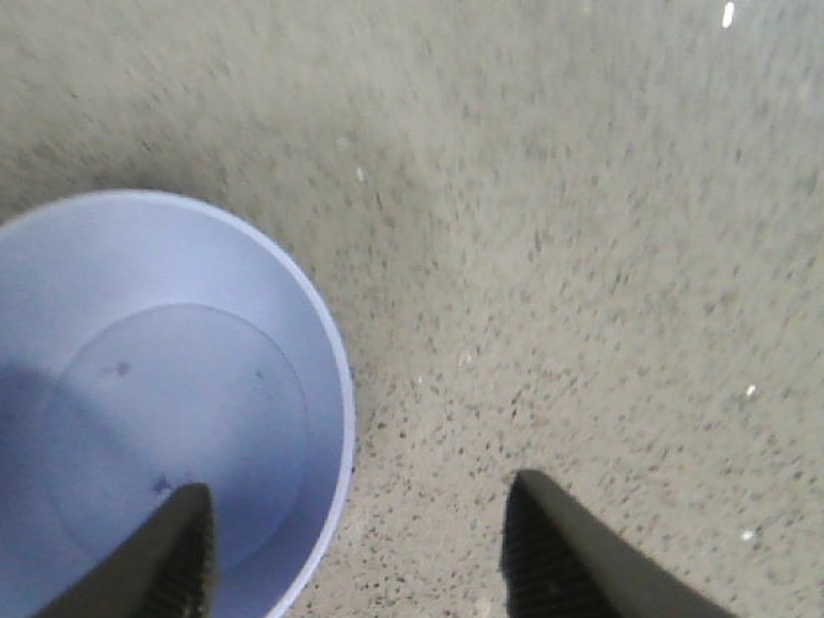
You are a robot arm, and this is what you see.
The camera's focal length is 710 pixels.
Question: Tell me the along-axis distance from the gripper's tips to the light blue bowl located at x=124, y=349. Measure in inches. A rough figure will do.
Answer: 6 inches

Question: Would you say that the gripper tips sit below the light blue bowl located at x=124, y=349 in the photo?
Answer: yes

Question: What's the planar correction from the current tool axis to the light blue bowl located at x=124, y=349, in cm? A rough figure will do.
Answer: 9 centimeters left; 3 centimeters down

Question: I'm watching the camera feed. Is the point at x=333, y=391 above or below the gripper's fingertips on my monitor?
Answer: above

